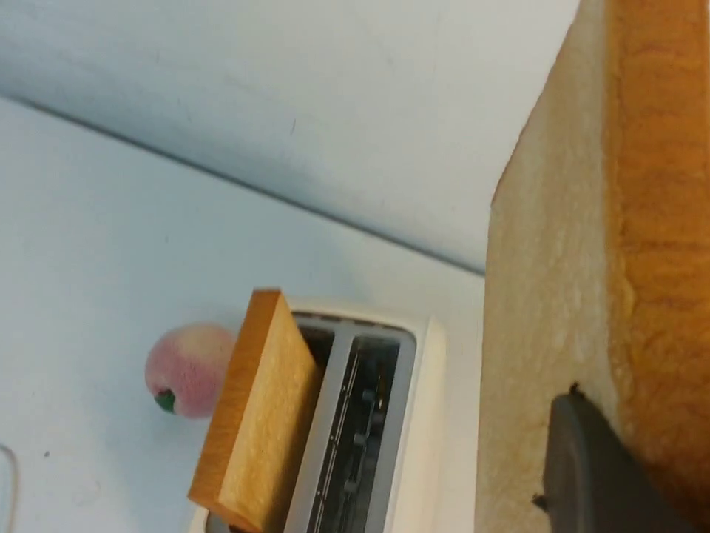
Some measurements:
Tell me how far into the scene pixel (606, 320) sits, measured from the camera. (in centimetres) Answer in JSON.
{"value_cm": 9.3}
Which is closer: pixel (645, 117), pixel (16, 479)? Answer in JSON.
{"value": "pixel (645, 117)"}
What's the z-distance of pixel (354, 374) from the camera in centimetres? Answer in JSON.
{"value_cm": 40.2}
